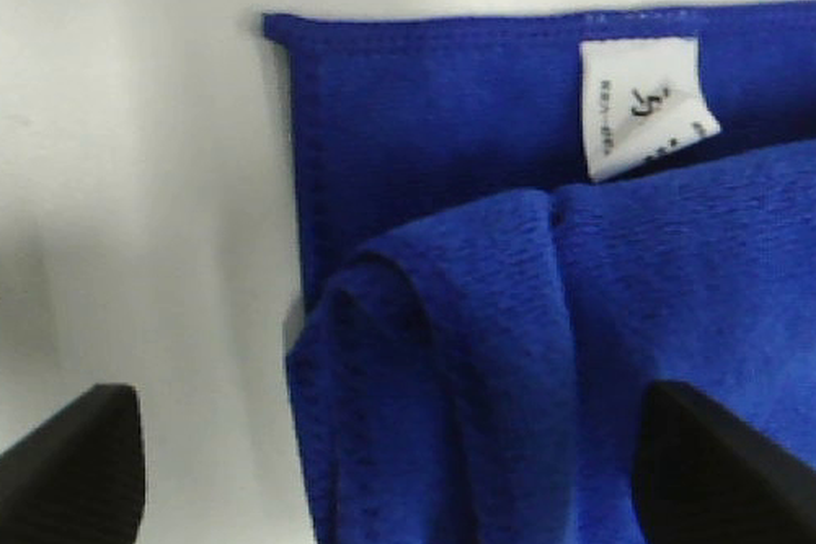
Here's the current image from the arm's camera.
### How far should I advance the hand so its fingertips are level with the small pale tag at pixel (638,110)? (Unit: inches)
Depth-wise, along the approach, the small pale tag at pixel (638,110) lies in front of the fingers by 2.3 inches.

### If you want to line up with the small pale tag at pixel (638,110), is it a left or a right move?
Relative to the end effector, the small pale tag at pixel (638,110) falls on the right.

